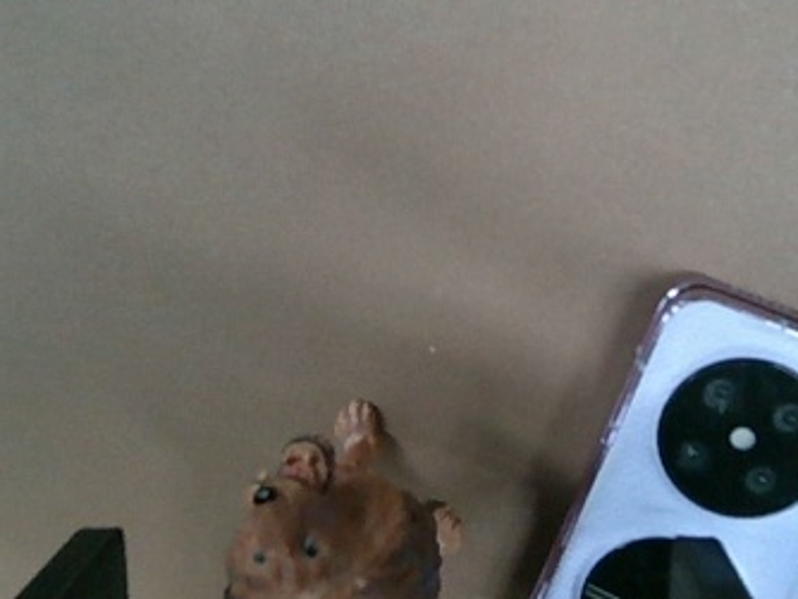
Operator: From the camera's view, the space between the lion statue at (330, 578) and the phone at (784, 497) lies on which side of the lion statue at (330, 578), right or left?
Robot: right
Operator: Suppose the robot picks up the lion statue at (330, 578), then the phone at (784, 497). Which way does its hand move between the picks, right or left?
Robot: right
